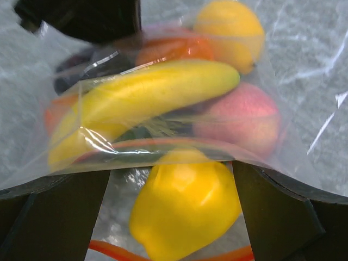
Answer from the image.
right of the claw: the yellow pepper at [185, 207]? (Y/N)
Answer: Y
